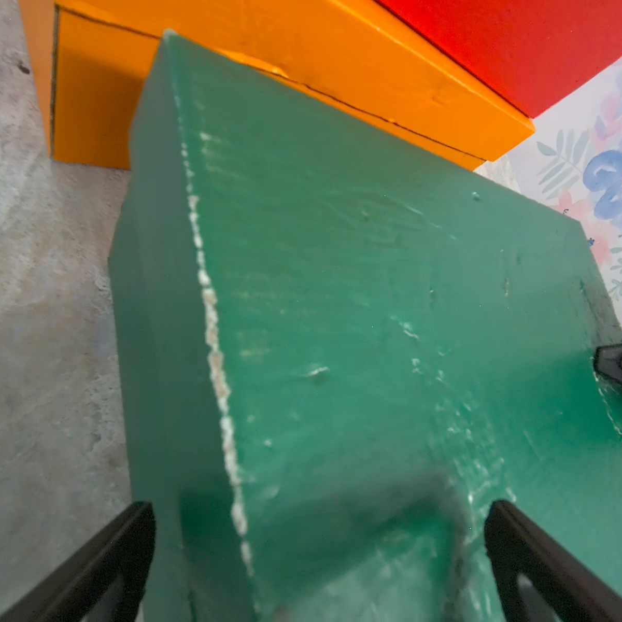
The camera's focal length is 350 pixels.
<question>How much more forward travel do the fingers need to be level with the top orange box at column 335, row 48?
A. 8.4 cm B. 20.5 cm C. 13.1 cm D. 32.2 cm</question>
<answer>C. 13.1 cm</answer>
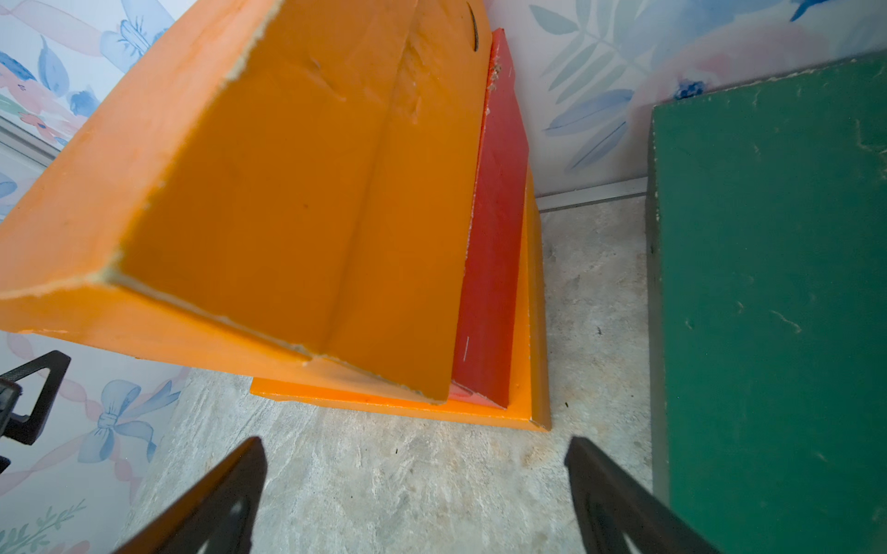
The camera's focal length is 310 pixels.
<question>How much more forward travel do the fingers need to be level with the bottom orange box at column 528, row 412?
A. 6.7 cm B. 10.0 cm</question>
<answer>B. 10.0 cm</answer>
